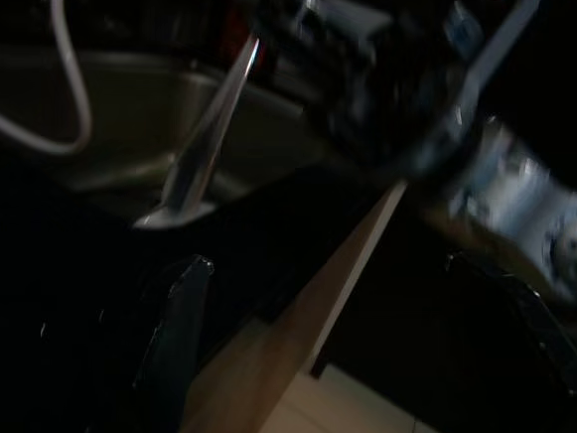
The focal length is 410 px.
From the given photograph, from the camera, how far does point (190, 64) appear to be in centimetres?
76.4

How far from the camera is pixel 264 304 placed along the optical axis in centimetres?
22.1

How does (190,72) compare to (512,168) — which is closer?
(512,168)

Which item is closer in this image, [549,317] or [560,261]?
[549,317]

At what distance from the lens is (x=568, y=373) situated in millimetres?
63

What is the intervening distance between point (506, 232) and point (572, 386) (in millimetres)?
157

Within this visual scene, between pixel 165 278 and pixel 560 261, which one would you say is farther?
pixel 560 261

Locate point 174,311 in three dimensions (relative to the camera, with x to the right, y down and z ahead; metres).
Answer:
(-0.022, 0.019, 0.080)

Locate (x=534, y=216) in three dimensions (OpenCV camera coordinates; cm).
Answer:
(12.4, 0.0, 20.0)

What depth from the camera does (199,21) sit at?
795 mm

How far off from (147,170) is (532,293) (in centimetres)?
72.8

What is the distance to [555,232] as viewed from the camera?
0.199m

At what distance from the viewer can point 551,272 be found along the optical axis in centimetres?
20.2

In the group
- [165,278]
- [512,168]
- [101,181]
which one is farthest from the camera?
[101,181]

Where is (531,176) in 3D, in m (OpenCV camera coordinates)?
(0.121, -0.020, 0.196)

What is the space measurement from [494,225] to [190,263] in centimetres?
16.6

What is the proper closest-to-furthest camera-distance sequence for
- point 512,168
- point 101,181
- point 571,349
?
point 571,349 → point 512,168 → point 101,181

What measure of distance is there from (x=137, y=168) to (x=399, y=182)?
63.4cm

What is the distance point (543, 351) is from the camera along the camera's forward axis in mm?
67

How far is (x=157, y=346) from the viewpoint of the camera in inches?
2.77

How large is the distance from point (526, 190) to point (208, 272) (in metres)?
0.170

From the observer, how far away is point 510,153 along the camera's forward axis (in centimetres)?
19.7

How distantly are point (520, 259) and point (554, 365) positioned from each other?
16.0 centimetres
